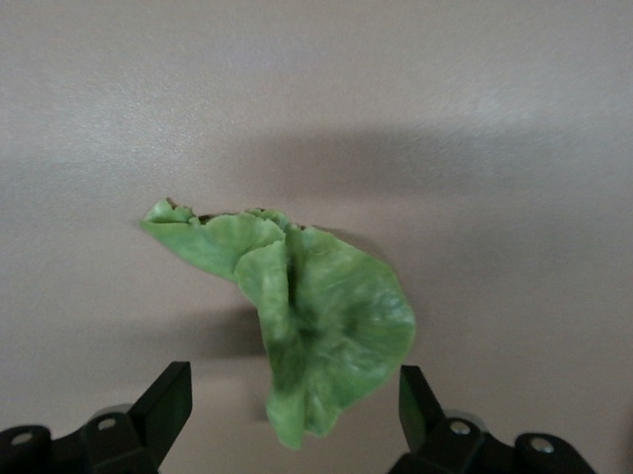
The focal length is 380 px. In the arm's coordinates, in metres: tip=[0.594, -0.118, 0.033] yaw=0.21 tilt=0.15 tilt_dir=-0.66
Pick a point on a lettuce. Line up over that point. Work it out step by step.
Lettuce: at (337, 320)
Spot straight below the gripper: (294, 365)
Offset right in the image ≈ 0.021 m
Offset up in the image ≈ 0.019 m
Image right, in the arm's axes = (cos(yaw), sin(yaw)) = (cos(0.21), sin(0.21)) = (0.978, 0.208)
Image up, in the arm's axes = (-sin(yaw), cos(yaw)) = (-0.208, 0.978)
Move = offset right * image right + offset up * image up = 0.021 * (0.978, 0.208) + 0.019 * (-0.208, 0.978) = (0.017, 0.023) m
Target = tip + move = (0.594, -0.118) + (0.017, 0.023) = (0.611, -0.095) m
Distance to move = sqrt(0.017^2 + 0.023^2) = 0.029 m
Lined up already (within 0.02 m)? 0.029 >= 0.02, so no
